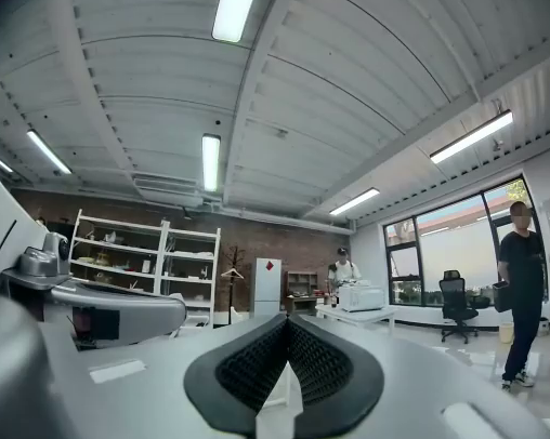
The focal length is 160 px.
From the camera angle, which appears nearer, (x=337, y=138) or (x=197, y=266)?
(x=337, y=138)

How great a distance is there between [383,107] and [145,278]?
4.56 m

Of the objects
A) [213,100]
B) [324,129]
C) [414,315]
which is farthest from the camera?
[414,315]

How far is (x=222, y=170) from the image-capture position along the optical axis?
2.69 metres

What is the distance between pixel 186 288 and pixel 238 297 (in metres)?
1.10

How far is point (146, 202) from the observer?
3.09 m

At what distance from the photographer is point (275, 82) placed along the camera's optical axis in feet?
4.40

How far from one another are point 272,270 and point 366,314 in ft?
6.71

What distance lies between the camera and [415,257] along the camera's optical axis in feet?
9.64

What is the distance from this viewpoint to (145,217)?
3.12 m

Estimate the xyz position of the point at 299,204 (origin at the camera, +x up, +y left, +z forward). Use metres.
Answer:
(0.347, -0.569, 3.811)

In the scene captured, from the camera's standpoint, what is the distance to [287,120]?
175.7cm

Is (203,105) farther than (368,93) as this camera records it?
Yes

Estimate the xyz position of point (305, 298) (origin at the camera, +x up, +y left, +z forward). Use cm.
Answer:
(-175.5, -66.5, 330.8)

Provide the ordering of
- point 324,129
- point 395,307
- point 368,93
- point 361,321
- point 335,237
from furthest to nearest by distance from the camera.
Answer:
point 335,237 → point 395,307 → point 324,129 → point 368,93 → point 361,321

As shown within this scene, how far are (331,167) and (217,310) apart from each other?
350.5 cm

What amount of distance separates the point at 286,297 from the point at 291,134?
10.828 feet

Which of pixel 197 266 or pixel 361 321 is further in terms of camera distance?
pixel 197 266

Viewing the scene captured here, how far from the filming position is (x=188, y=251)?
10.519ft

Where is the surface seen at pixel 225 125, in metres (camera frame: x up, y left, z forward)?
(1.149, 0.612, 1.860)

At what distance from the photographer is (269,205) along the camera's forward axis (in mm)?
3965

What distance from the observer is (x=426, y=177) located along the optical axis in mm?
2271

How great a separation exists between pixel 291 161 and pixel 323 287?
3218mm
